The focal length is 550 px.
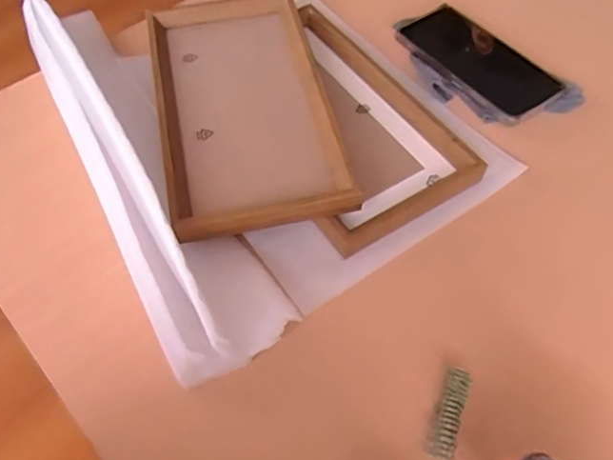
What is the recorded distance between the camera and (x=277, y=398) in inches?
15.05

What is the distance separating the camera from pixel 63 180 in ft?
1.57

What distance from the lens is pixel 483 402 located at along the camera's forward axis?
1.257 feet

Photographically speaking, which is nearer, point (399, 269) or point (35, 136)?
point (399, 269)

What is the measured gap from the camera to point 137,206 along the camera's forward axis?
0.39 m

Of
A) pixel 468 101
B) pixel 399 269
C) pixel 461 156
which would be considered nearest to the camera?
pixel 399 269

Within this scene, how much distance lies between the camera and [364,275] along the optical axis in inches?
17.00

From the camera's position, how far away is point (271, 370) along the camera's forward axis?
0.39 meters

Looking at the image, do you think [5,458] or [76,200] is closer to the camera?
[76,200]

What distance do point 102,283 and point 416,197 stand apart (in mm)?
262

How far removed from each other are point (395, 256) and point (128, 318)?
0.689 feet

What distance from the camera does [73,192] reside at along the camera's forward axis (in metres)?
0.47

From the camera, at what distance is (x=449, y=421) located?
1.195 feet

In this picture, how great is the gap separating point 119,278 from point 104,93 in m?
0.15

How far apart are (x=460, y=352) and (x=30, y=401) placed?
98.4cm

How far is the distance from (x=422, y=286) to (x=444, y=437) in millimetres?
114

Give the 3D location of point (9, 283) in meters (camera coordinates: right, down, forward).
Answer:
(-0.233, 0.042, 0.429)

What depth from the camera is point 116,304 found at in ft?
1.34

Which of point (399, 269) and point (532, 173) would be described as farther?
point (532, 173)

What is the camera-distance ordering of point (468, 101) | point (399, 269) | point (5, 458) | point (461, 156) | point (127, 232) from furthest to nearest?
point (5, 458), point (468, 101), point (461, 156), point (399, 269), point (127, 232)

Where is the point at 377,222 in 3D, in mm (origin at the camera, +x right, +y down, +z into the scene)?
(57, -6, 451)

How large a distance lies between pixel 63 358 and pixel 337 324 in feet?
0.66

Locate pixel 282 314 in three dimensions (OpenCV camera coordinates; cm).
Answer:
(-1.7, 5.9, 38.2)
